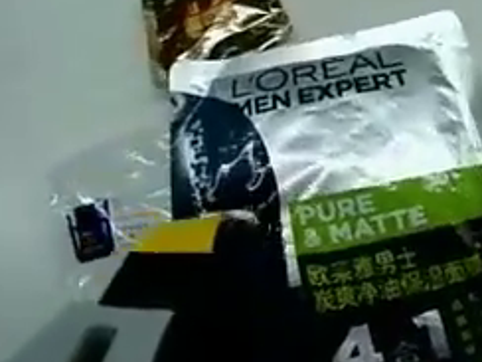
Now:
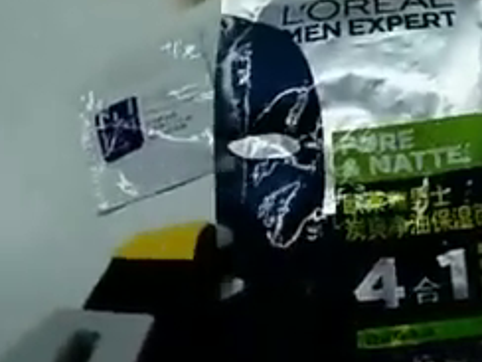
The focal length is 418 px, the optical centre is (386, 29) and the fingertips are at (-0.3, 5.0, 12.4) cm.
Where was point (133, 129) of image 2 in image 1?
[105, 232]
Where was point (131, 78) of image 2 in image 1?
[102, 173]
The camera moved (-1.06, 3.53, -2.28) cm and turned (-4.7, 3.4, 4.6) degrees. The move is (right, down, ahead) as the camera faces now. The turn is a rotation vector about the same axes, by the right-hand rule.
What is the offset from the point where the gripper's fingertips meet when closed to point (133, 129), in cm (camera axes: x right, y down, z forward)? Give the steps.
In image 1: (105, 232)
Lens distortion: too large to triangulate
Estimated depth ≈ 13.8 cm
Right of the camera ≈ -9.9 cm
Down from the camera ≈ 3.9 cm
Offset = (right, down, depth) − fingertips = (-9.9, 3.9, 13.8) − (-0.3, 5.0, 12.4) = (-9.6, -1.1, 1.4) cm
Between the fingers? no
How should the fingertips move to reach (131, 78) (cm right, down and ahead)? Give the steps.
In image 1: (102, 173)
Lens distortion: too large to triangulate
Estimated depth ≈ 15.1 cm
Right of the camera ≈ -10.7 cm
Down from the camera ≈ 2.1 cm
Offset = (right, down, depth) − fingertips = (-10.7, 2.1, 15.1) − (-0.3, 5.0, 12.4) = (-10.4, -2.9, 2.7) cm
Between the fingers? no
